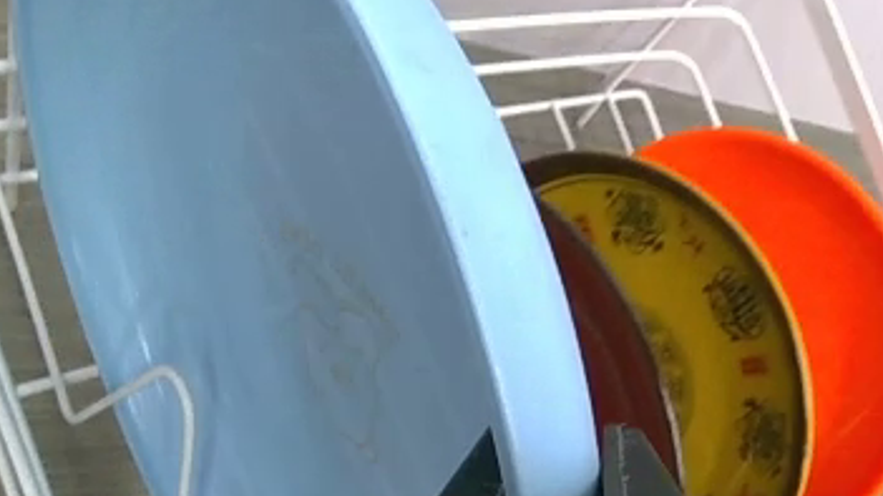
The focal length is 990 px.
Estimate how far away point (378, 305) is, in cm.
17.7
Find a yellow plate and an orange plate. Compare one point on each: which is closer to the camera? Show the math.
Yellow plate: pixel (708, 298), depth: about 29.0 cm
Orange plate: pixel (823, 235), depth: about 32.1 cm
Compare the depths: 29.0 < 32.1
Closer to the camera: yellow plate
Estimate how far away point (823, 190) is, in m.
0.316
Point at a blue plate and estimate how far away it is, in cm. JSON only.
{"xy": [288, 197], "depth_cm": 19.1}
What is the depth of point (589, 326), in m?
0.235
